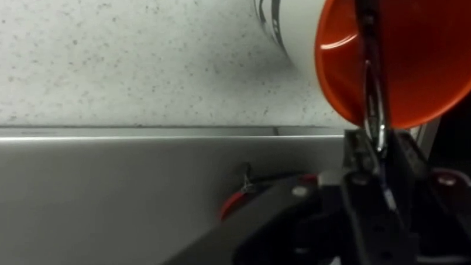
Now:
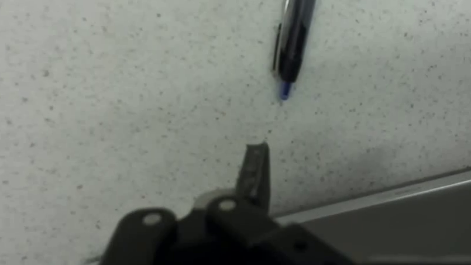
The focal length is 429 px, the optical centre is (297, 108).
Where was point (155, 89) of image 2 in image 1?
out of view
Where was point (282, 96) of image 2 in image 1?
out of view
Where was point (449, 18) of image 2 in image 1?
out of view
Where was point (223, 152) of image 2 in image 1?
out of view
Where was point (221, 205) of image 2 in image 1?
on the gripper
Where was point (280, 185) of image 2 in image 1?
out of view
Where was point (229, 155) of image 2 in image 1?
out of view
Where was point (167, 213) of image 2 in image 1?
on the gripper
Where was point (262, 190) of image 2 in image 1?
on the gripper
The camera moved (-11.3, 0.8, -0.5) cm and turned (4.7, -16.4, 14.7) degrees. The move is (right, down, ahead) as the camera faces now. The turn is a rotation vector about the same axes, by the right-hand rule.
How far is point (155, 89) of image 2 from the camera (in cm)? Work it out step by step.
In image 1: out of view, so can't triangulate
Estimated depth ≈ 21.6 cm
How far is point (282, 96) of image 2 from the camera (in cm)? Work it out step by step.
In image 1: out of view, so can't triangulate
Estimated depth ≈ 22.8 cm
